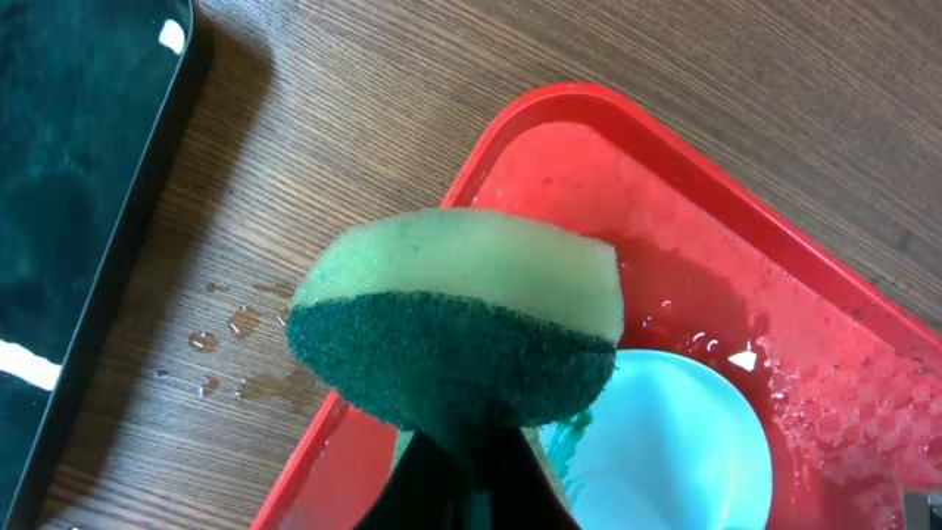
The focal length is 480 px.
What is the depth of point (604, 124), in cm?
21.3
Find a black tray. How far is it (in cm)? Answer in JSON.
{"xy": [106, 59], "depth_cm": 17.9}
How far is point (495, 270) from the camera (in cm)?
7.5
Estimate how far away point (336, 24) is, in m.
0.194
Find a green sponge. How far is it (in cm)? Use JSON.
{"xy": [457, 318], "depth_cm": 7.2}
